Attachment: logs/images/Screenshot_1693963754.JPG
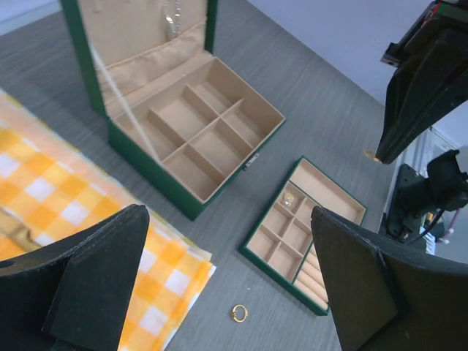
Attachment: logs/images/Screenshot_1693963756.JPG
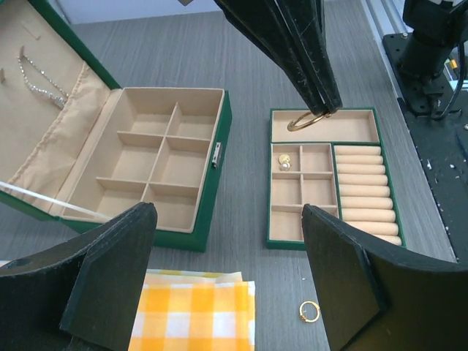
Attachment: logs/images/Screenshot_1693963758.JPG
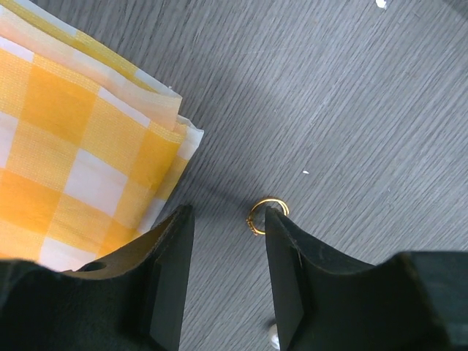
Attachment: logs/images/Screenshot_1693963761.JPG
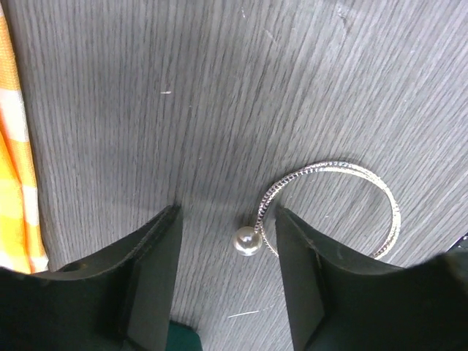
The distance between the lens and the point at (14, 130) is 12 cm.
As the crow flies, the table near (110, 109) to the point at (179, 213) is 6 cm.
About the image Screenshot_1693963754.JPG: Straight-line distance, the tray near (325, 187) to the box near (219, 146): 21 cm.
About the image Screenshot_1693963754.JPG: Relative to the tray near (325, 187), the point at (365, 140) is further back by 11 cm.
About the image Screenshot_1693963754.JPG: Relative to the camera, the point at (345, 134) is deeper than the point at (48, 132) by 23 cm.
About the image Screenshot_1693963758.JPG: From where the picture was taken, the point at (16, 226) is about 14 cm away.
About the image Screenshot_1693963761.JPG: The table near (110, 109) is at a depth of 12 cm.
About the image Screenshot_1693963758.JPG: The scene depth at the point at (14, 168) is 13 cm.
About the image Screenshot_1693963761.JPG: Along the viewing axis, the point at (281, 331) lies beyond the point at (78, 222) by 7 cm.
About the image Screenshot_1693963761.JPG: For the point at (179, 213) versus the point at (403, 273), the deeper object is the point at (179, 213).
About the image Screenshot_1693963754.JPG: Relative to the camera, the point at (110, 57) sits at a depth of 34 cm.
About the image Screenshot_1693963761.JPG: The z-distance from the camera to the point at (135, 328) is 8 cm.
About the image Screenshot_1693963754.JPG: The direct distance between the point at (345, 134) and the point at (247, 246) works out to 36 cm.
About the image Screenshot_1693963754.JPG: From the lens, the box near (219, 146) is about 49 cm away.
